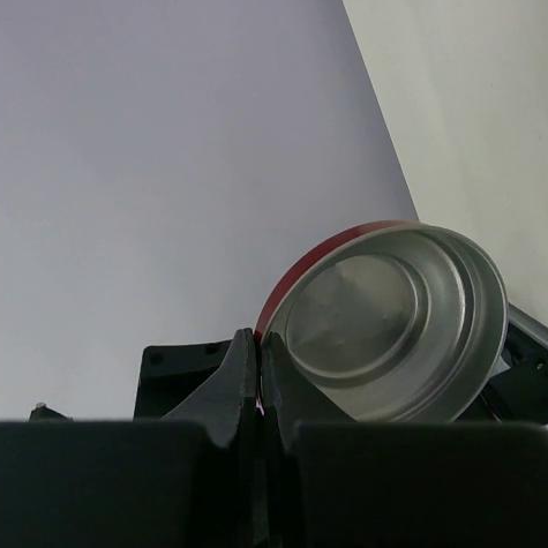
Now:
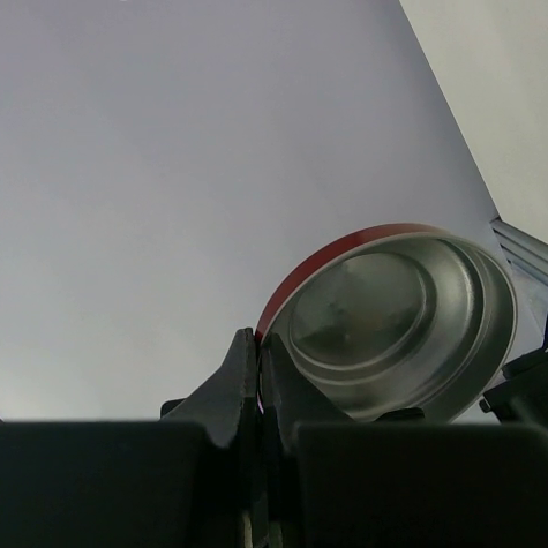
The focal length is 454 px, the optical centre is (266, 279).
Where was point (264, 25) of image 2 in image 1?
[222, 38]
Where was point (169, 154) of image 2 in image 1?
[112, 154]
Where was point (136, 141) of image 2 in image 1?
[78, 137]
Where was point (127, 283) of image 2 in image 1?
[54, 284]
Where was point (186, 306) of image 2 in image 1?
[117, 312]
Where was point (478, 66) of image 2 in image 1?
[422, 107]
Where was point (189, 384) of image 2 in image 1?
[113, 394]
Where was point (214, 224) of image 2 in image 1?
[153, 230]
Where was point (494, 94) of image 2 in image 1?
[435, 135]
